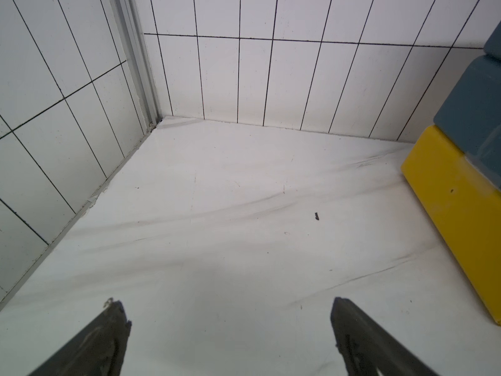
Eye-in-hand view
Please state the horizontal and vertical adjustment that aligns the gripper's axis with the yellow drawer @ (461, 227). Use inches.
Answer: 9.8 right and 1.8 down
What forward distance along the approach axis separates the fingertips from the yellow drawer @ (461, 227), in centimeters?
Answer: 11.6
